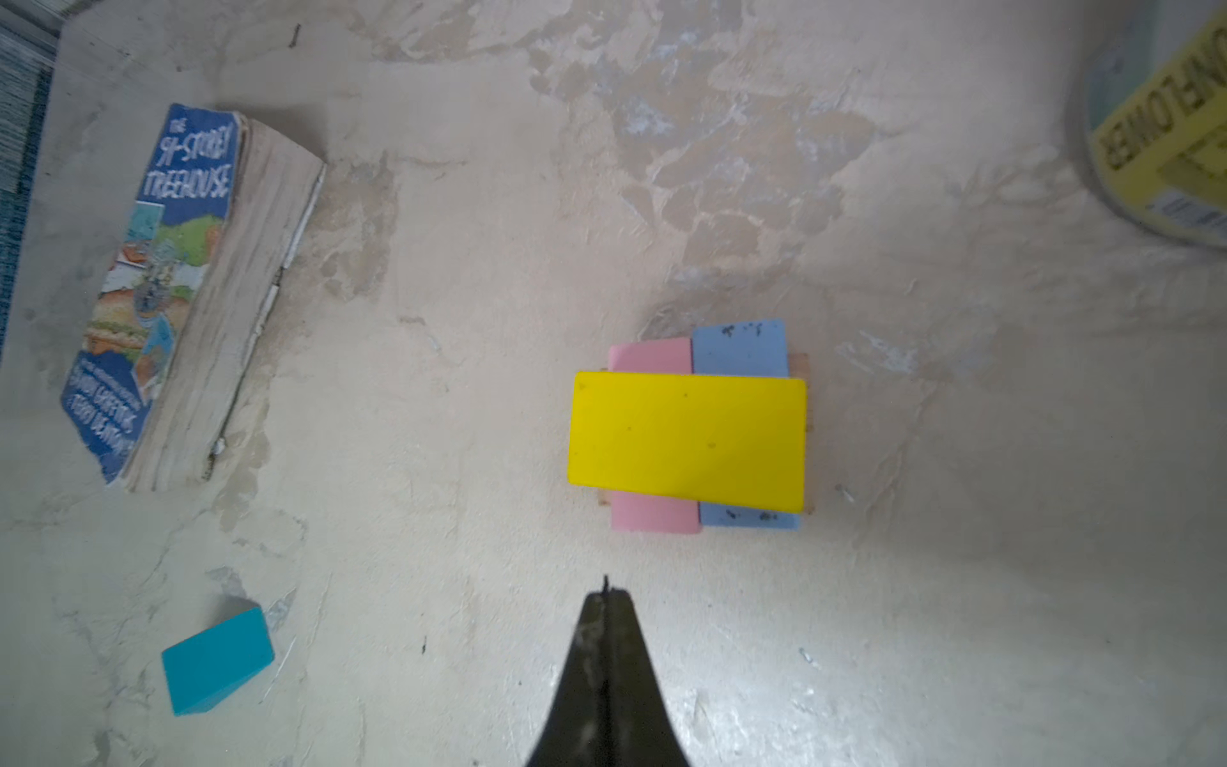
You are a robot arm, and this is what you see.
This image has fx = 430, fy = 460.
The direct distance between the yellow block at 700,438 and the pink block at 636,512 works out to 44mm.
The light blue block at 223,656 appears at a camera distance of 218mm.
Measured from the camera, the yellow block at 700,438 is 109mm away.
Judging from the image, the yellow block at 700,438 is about 59mm long.
